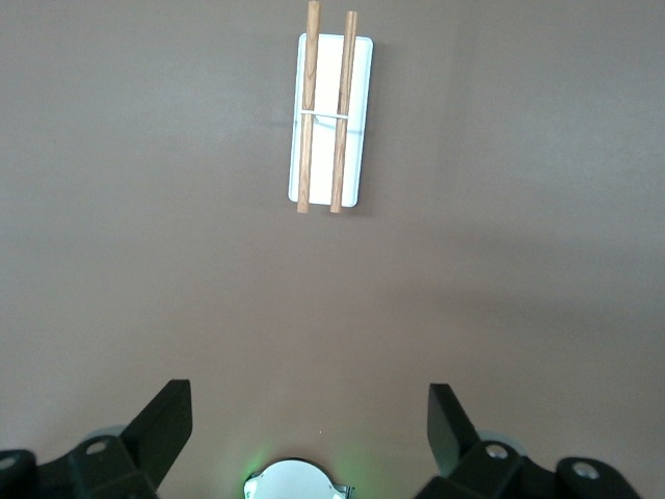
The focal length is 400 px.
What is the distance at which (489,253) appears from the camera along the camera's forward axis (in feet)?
2.033

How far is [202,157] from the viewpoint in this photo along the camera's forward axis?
622 mm

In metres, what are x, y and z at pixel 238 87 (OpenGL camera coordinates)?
(-0.145, 0.247, -0.597)

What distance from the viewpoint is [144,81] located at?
60.5 centimetres

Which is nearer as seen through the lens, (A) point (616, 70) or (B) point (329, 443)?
(A) point (616, 70)

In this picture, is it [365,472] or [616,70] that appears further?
[365,472]

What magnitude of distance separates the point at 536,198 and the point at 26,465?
2.097 feet

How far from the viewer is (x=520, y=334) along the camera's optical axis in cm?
64.2

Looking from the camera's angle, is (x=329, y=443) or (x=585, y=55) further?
(x=329, y=443)

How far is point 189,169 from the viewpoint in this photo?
62.7cm

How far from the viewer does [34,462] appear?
0.113 m

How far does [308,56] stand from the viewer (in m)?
0.462

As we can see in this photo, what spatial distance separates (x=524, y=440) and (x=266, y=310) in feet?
1.607

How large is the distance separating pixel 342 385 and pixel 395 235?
0.270 meters

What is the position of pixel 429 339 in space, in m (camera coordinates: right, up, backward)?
(0.153, -0.139, -0.655)

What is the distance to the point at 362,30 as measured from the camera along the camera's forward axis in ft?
1.868

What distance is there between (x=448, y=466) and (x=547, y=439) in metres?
0.688

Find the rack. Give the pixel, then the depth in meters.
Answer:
(330, 114), 0.521 meters
